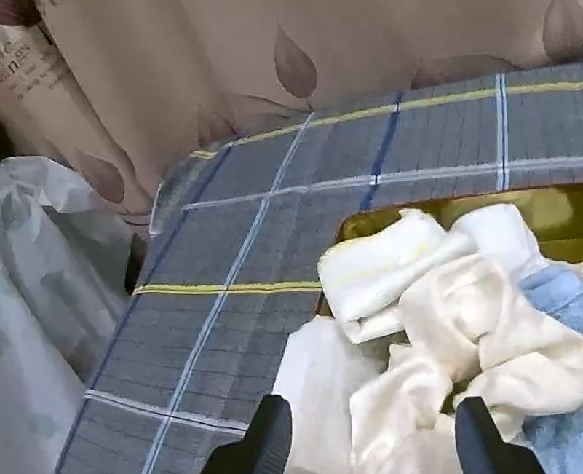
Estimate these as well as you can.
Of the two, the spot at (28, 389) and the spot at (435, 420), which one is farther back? The spot at (28, 389).
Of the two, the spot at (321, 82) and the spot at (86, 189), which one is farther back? The spot at (86, 189).
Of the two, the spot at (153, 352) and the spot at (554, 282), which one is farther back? The spot at (153, 352).
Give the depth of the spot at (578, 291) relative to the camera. 6.1 inches.
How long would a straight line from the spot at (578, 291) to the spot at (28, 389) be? 30.2 inches.
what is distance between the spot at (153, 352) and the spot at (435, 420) 10.1 inches.
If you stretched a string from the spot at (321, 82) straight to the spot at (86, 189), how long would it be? 18.7 inches.
